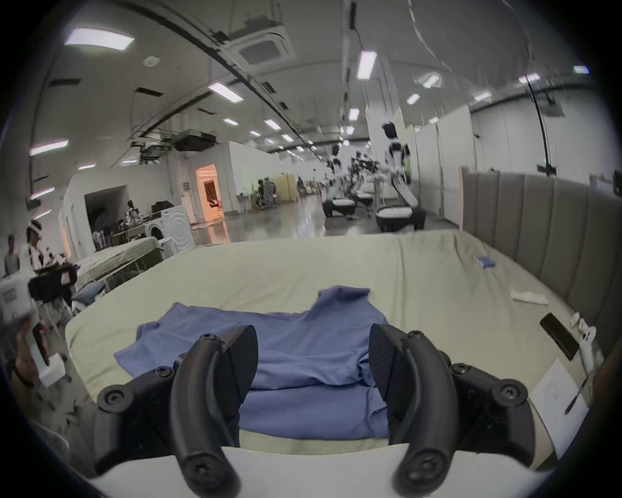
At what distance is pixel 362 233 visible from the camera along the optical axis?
2616 mm

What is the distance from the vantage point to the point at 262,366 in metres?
0.29

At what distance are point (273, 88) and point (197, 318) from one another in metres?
8.49

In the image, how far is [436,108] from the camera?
18.987 ft

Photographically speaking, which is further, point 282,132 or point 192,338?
point 282,132

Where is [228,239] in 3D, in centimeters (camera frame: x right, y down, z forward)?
(-165.4, -19.4, 345.5)

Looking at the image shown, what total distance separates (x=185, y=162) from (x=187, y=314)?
28.936 ft

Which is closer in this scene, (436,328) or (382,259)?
(436,328)

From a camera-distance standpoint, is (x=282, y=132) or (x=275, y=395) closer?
(x=275, y=395)

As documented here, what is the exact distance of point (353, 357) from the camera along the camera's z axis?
293mm

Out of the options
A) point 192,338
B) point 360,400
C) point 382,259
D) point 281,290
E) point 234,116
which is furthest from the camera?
point 234,116

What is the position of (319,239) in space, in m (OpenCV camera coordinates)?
(0.048, -0.056, 1.023)

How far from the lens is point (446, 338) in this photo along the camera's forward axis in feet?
0.93

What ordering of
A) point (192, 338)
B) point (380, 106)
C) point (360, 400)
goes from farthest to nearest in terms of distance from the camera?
point (380, 106)
point (192, 338)
point (360, 400)

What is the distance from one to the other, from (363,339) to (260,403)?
0.731 feet

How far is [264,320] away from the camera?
16.56 inches

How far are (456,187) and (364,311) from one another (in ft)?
9.78

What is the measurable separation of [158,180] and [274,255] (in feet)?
26.89

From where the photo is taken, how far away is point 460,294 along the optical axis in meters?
0.39

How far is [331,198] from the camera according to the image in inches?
154.94

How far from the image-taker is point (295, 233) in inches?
124.84

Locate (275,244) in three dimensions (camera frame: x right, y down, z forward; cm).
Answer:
(-19.6, -2.5, 101.8)

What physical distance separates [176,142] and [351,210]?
21.313 ft
